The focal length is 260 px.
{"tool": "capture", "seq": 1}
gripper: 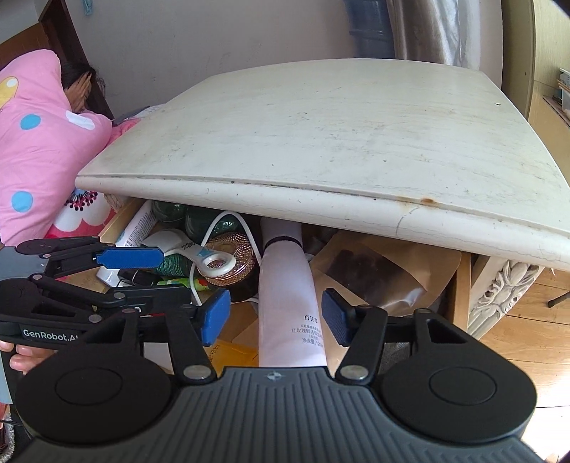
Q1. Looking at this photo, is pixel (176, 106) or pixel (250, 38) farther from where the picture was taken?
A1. Pixel (250, 38).

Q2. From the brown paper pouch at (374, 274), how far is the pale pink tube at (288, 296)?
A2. Approx. 6.9 cm.

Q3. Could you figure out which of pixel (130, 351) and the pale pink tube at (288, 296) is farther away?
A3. The pale pink tube at (288, 296).

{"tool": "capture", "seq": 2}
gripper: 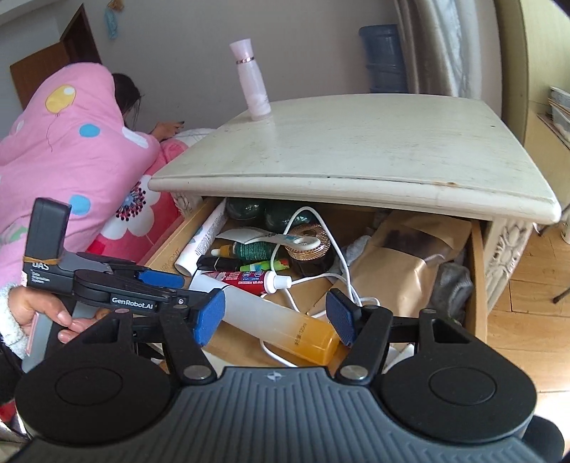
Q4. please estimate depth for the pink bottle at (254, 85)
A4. Approx. 44.9 cm.

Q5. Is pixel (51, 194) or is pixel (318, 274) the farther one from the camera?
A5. Pixel (51, 194).

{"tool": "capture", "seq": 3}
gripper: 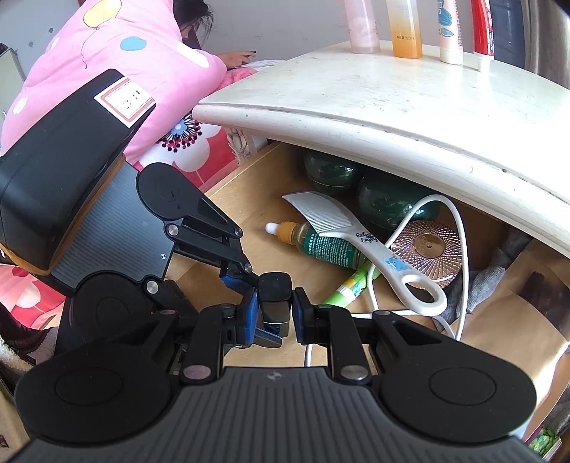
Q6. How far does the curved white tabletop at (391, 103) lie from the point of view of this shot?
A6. Approx. 16.6 cm.

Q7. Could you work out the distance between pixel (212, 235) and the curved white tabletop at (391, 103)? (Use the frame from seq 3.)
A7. Approx. 16.1 cm.

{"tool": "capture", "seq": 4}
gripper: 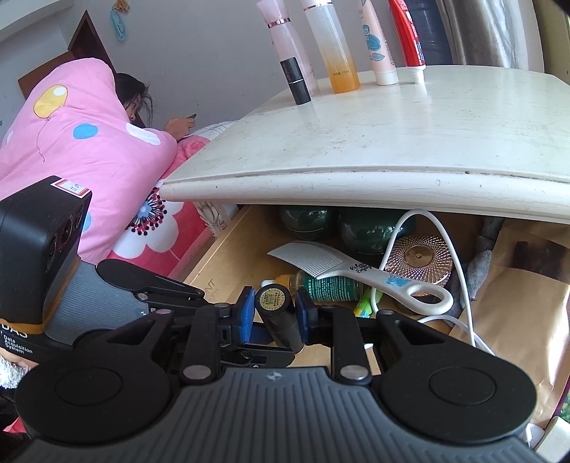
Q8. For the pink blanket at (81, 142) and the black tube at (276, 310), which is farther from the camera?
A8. The pink blanket.

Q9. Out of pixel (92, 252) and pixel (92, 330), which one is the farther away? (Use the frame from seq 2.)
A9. Pixel (92, 252).

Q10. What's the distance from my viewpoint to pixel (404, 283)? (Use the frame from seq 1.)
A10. Approx. 18.0 cm.

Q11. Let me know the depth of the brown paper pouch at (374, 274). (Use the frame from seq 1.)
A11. Approx. 19.6 cm.

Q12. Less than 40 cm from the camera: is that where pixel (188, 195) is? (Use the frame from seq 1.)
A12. Yes.

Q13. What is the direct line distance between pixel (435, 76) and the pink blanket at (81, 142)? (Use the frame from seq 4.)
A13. Approx. 64.0 cm.

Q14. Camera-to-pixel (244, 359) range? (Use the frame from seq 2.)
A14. Approx. 26.2 cm.

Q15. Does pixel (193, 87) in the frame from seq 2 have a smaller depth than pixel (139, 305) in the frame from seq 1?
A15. No.

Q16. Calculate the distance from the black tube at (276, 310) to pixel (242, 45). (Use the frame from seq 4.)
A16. Approx. 163.8 cm.

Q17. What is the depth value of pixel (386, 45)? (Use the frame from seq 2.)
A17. Approx. 80.0 cm.

